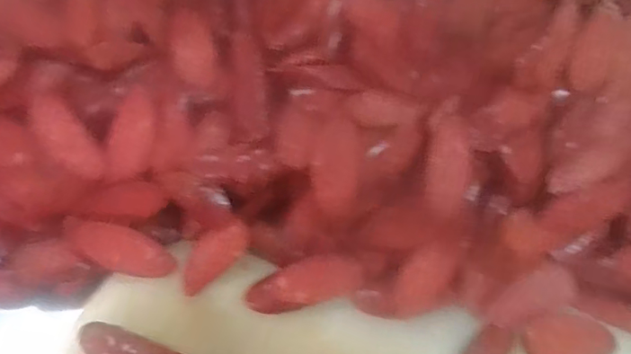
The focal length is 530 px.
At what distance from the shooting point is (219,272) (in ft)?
1.489

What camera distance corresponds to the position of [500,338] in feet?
1.417

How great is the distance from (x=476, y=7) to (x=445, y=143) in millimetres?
116

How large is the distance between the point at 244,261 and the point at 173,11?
0.229 meters

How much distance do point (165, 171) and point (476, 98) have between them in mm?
271

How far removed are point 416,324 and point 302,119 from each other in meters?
0.195

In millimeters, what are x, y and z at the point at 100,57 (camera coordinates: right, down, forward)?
(-188, -104, 466)

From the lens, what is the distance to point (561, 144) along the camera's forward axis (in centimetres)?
44.8

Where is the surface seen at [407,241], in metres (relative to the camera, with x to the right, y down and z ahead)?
(0.077, 0.054, 0.445)

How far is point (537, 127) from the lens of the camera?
17.51 inches

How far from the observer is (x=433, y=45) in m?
0.444

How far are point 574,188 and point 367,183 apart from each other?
0.584ft

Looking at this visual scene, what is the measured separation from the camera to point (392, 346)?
42.2 cm

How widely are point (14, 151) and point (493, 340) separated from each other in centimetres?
43.6

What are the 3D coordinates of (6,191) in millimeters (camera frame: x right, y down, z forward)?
(-269, 13, 464)

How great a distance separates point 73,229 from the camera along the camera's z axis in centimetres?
46.0

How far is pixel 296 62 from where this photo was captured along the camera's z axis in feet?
1.535

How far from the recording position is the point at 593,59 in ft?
1.543
